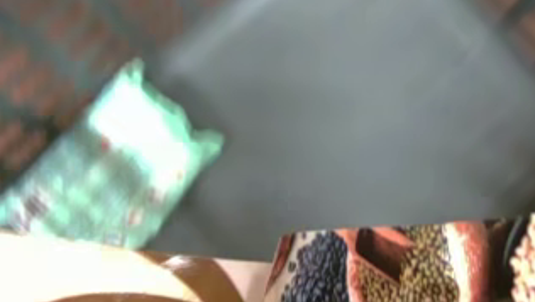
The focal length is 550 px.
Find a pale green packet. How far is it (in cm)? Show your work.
Location: (99, 192)
Edges: (61, 136), (158, 230)
Apparent size = √((158 − 61)² + (230 − 136)²) = 135 px
Actual size ≈ 7.9 cm
Distance from the camera = focal length × actual size / apparent size = 550 × 7.9 / 135 = 32.2 cm
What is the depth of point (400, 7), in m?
0.368
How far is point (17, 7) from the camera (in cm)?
23.5
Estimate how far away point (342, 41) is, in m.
0.364
